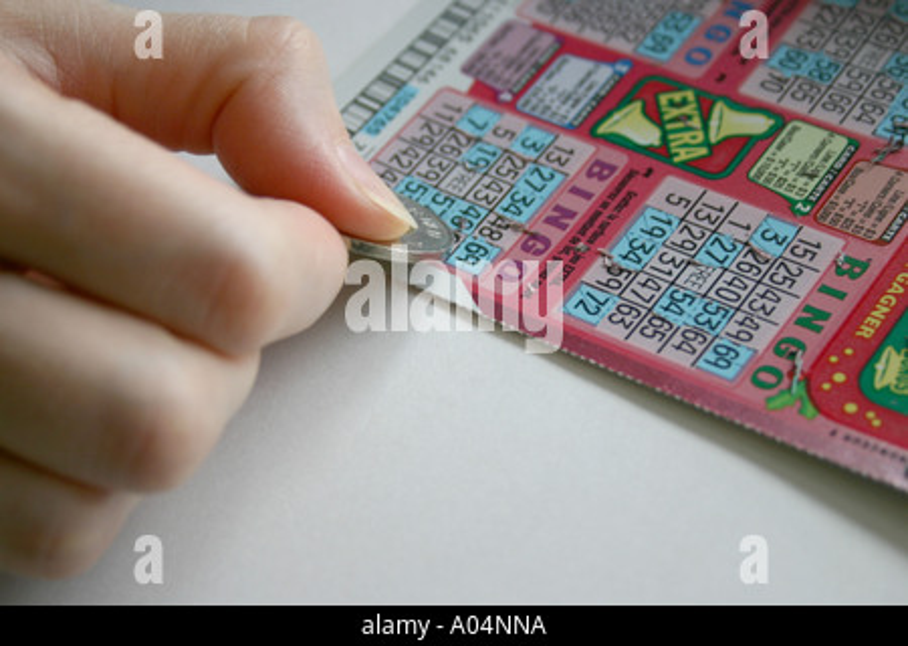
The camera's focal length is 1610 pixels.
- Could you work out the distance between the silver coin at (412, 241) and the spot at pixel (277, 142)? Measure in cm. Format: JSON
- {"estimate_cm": 2.4}
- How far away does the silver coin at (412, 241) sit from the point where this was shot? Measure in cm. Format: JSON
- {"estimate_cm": 22.5}
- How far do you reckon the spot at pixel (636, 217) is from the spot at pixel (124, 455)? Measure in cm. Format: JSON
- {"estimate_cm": 8.4}
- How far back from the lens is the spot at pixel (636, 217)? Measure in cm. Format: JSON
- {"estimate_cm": 23.3}
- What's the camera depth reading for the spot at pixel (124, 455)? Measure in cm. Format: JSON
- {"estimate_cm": 18.9}
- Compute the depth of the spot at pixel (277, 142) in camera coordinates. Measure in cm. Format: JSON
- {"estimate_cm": 21.6}
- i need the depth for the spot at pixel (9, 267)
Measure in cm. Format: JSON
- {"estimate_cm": 19.5}
